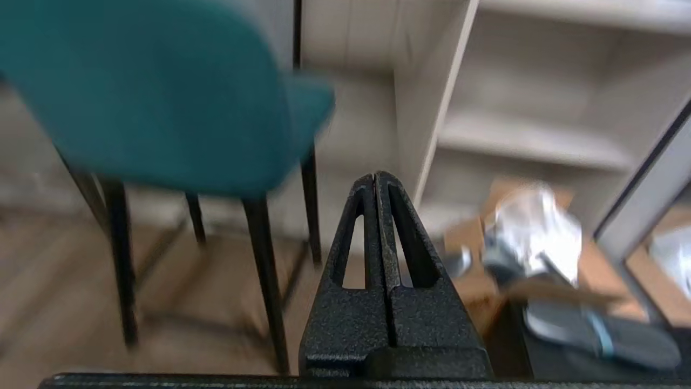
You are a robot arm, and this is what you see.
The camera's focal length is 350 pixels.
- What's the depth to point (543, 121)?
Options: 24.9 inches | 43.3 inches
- 43.3 inches
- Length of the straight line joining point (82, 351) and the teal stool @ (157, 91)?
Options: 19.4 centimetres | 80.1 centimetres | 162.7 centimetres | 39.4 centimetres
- 80.1 centimetres
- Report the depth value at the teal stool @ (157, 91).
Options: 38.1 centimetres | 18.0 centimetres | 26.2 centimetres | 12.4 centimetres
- 38.1 centimetres
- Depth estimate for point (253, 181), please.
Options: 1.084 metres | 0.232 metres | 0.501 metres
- 0.501 metres
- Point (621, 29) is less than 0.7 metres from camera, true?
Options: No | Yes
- No
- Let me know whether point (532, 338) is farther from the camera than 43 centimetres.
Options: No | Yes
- Yes
